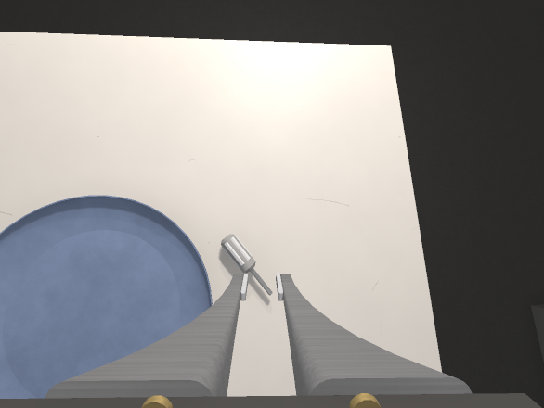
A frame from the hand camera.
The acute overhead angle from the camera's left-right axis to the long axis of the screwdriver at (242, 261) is 50 deg.
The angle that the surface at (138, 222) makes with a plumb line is 76 deg.
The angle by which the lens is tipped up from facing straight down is 11 deg.
